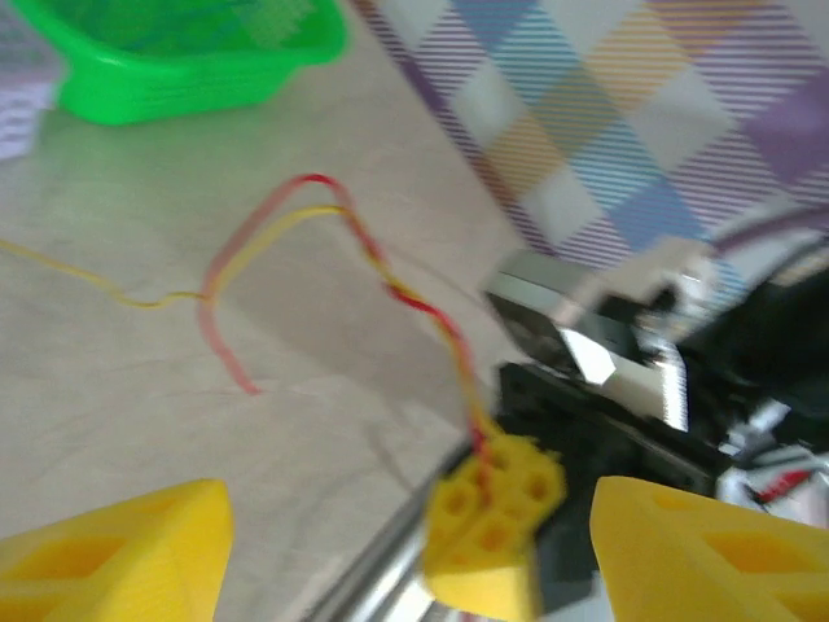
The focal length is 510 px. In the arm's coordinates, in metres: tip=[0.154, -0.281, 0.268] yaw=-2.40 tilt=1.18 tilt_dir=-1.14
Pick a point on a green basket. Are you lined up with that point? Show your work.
Green basket: pixel (148, 58)
Where the gripper would land if it went straight down: (114, 611)
Offset right in the image ~ -0.086 m (measured in the arm's xy plane; from this camera angle, the point appears right of the landing spot)
Offset up in the image ~ 0.272 m
Image right, in the arm's axes = (cos(yaw), sin(yaw)) = (cos(-2.40), sin(-2.40)) = (-0.737, -0.675)
Image up, in the arm's axes = (-sin(yaw), cos(yaw)) = (0.675, -0.737)
Move = offset right * image right + offset up * image up = -0.086 * (-0.737, -0.675) + 0.272 * (0.675, -0.737) = (0.247, -0.142) m
Goal = tip + move = (0.154, -0.281) + (0.247, -0.142) = (0.401, -0.423) m
Length of the move = sqrt(0.247**2 + (-0.142)**2) = 0.285 m
Lined up (within 0.02 m)? 0.285 >= 0.02, so no
